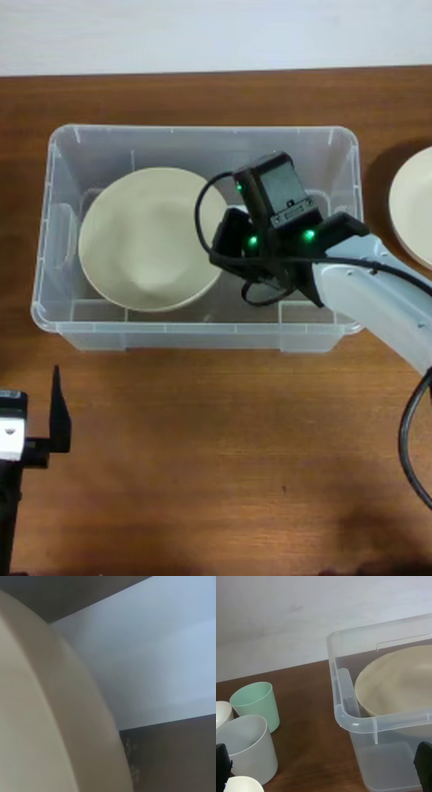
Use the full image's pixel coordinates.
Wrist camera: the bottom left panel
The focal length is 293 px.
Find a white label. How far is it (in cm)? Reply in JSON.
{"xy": [156, 662], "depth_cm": 15.3}
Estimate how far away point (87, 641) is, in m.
0.17
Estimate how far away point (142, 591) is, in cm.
15.2
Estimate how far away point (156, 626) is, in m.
0.15
